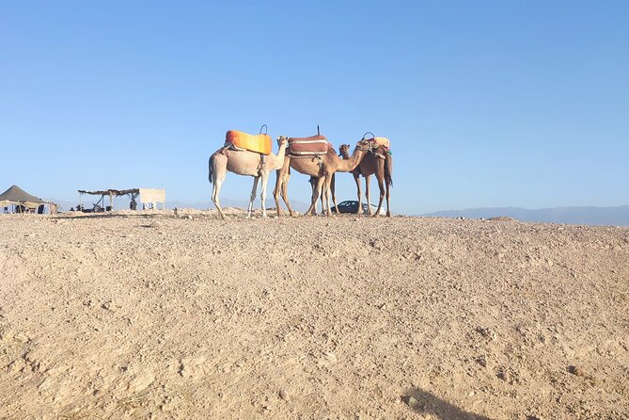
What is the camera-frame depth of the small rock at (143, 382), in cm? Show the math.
Edges: (127, 390), (154, 375)
True size across the view: about 35.3 cm
Size in the image = sqrt((154 - 127)^2 + (390 - 375)^2) = 31 px
Focal length: about 480 px
Distance from the camera = focal length * true size / size in the image = 480 * 35.3 / 31 = 546.6 cm
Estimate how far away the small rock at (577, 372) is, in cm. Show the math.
Edges: (567, 368), (586, 375)
True size across the view: about 27.1 cm
Size in the image = sqrt((586 - 567)^2 + (375 - 368)^2) = 20 px
Distance from the camera = focal length * true size / size in the image = 480 * 27.1 / 20 = 650.4 cm
